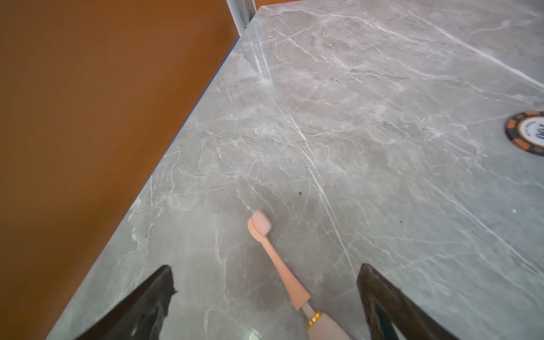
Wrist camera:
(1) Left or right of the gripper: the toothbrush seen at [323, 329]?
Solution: Easy: right.
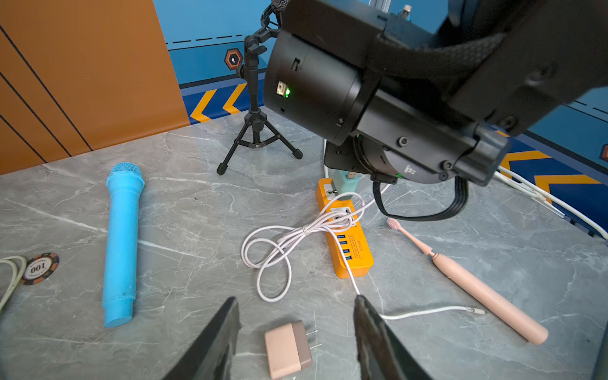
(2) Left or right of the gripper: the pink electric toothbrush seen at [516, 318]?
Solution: Easy: right.
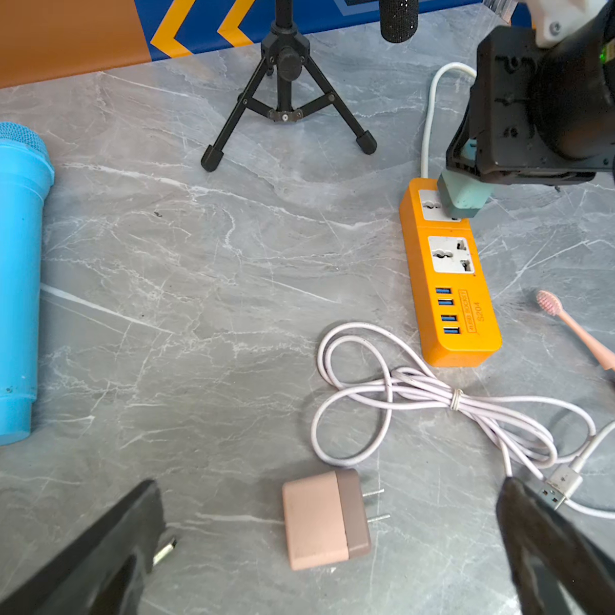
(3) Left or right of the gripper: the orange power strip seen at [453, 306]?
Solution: Easy: right.
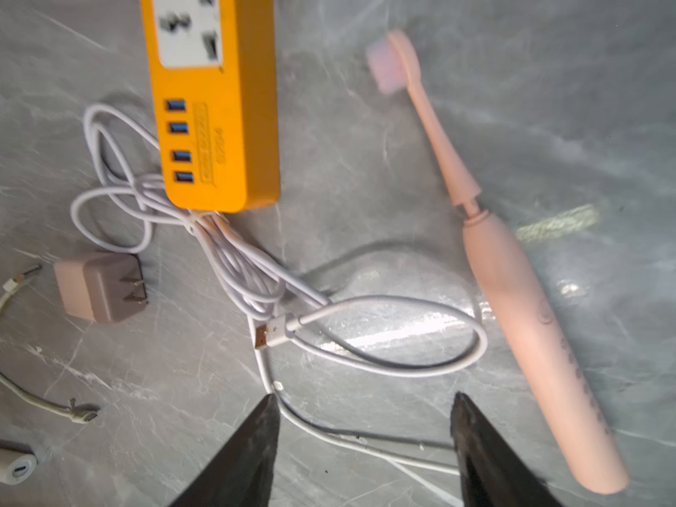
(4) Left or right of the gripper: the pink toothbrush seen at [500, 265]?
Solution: Easy: right.
